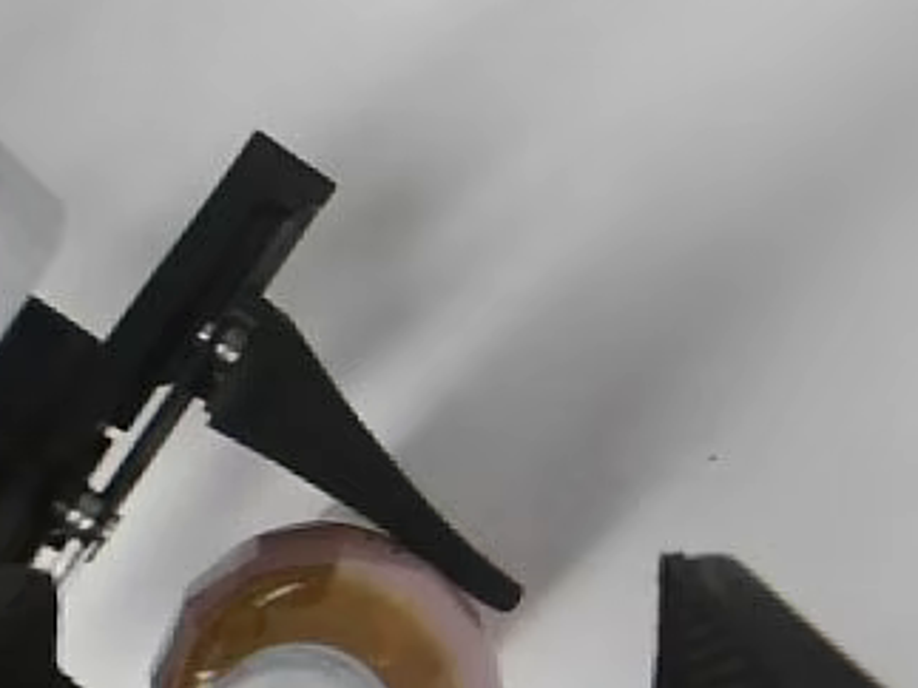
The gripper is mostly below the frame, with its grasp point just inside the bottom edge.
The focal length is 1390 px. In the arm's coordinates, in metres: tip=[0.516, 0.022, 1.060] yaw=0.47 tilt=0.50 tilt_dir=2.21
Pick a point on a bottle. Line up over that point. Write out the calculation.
Bottle: pixel (325, 683)
Spot straight below the gripper: (410, 561)
Error right in the picture ≈ -0.010 m
Error up in the picture ≈ -0.013 m
Picture right, in the arm's axes = (cos(yaw), sin(yaw)) = (cos(0.47), sin(0.47)) = (0.892, 0.453)
Picture up, in the arm's axes = (-sin(yaw), cos(yaw)) = (-0.453, 0.892)
Move = error right * picture right + error up * picture up = -0.010 * (0.892, 0.453) + (-0.013) * (-0.453, 0.892) = (-0.003, -0.016) m
Goal = tip + move = (0.516, 0.022) + (-0.003, -0.016) = (0.513, 0.006) m
Distance to move = sqrt((-0.003)^2 + (-0.016)^2) = 0.016 m
Lined up to begin with (within 0.02 m)? 0.016 < 0.02, so yes
